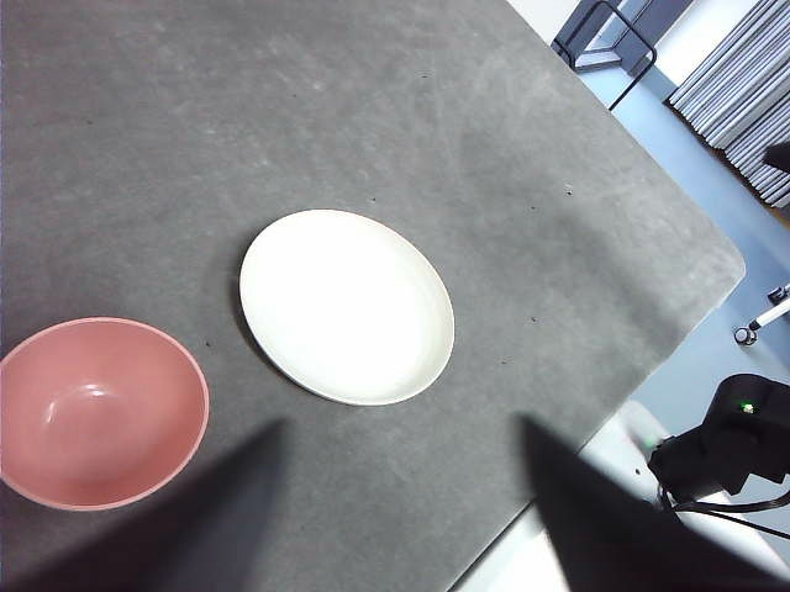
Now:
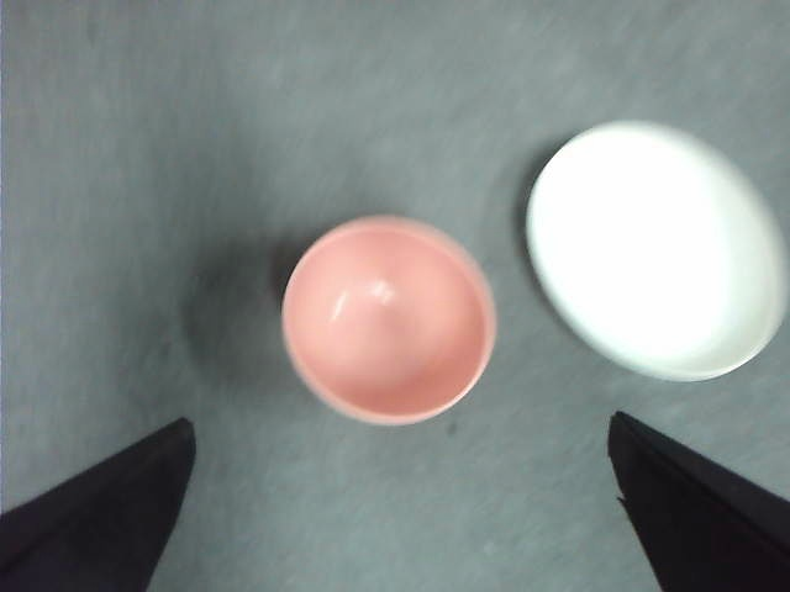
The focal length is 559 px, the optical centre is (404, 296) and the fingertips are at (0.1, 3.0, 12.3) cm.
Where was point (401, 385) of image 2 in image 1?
[125, 473]
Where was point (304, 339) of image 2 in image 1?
[11, 450]
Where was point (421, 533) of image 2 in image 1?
out of view
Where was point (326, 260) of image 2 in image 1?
[28, 367]
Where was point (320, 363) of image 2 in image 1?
[31, 471]
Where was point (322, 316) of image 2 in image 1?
[32, 424]
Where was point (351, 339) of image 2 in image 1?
[66, 442]
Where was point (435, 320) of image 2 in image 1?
[156, 403]
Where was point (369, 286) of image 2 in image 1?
[82, 386]
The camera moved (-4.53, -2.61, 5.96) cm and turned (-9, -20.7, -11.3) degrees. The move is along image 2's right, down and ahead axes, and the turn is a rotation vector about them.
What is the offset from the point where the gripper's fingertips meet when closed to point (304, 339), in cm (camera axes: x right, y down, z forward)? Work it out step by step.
Same point in image 1: (11, 450)
Lens distortion: small
With the camera's turn undone = (11, 450) rotated by (9, 20.7, 11.3) degrees = (254, 294)
Disparity in x = 254 - 304 = -50 px
Pixels from centre = 254 - 404 = -150 px
Depth = (focal length · move right - pixels from centre · move ahead) / disparity = (559 · (-4.53) - (-150) · 5.96) / (-50) = (-2532.27 - (-894)) / (-50) = -1638.27 / (-50) = 32.8 cm
Right of the camera = (x - centre x) · depth / focal length = (304 - 404) · 32.8 / 559 = -5.9 cm
Down from the camera = (y - centre y) · depth / focal length = (339 - 296) · 32.8 / 559 = 2.5 cm
Offset = (right, down, depth) - fingertips = (-5.9, 2.5, 32.8) - (0.1, 3.0, 12.3) = (-6.0, -0.5, 20.5) cm
Would closing now pinch that exact spot? no
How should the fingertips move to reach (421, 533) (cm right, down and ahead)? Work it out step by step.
Same point in image 1: out of view, so can't triangulate
Depth by eye ≈ 33.5 cm
Right of the camera = (x - centre x) · depth / focal length = (421 - 404) · 33.5 / 559 = 1.0 cm
Down from the camera = (y - centre y) · depth / focal length = (533 - 296) · 33.5 / 559 = 14.2 cm
Offset = (right, down, depth) - fingertips = (1.0, 14.2, 33.5) - (0.1, 3.0, 12.3) = (0.9, 11.2, 21.2) cm
Would closing now pinch that exact spot? no
